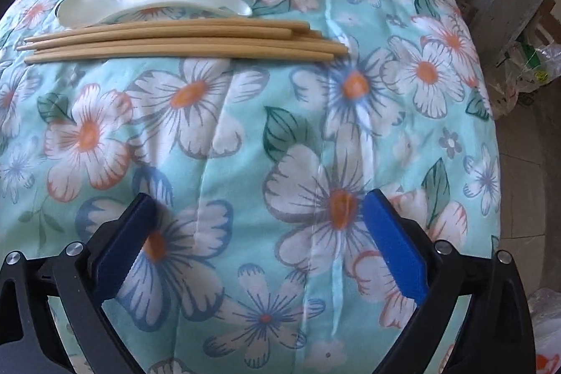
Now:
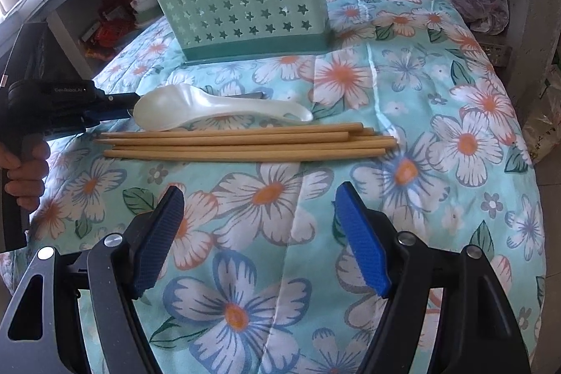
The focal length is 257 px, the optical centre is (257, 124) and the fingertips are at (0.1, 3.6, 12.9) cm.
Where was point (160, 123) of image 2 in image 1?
[85, 21]
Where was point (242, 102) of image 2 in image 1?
out of view
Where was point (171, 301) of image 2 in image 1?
[85, 226]
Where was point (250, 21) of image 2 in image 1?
out of view
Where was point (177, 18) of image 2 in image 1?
out of view
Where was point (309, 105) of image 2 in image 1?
[250, 1]
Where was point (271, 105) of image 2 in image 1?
out of view
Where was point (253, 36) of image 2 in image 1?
out of view
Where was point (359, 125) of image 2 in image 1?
[305, 25]
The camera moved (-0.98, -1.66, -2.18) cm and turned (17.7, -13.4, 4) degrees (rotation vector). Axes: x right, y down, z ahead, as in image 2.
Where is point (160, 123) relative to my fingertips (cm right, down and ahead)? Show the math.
In image 1: (85, 21)
Lens distortion: too large to triangulate
Depth by eye ≈ 22.3 cm
Right of the camera ≈ -8.8 cm
Down from the camera ≈ -0.1 cm
From the fingertips = (right, down, depth) − fingertips = (-8.8, -0.1, 22.3) − (0.1, 3.6, 12.9) = (-8.9, -3.7, 9.4) cm
Between the fingers? no
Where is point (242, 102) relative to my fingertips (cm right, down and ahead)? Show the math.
In image 1: out of view, so can't triangulate
Depth by eye ≈ 20.1 cm
Right of the camera = (x − centre x) × depth / focal length = (242 − 257) × 20.1 / 257 = -1.2 cm
Down from the camera = (y − centre y) × depth / focal length = (102 − 124) × 20.1 / 257 = -1.7 cm
From the fingertips = (right, down, depth) − fingertips = (-1.2, -1.7, 20.1) − (0.1, 3.6, 12.9) = (-1.3, -5.3, 7.2) cm
Between the fingers? no
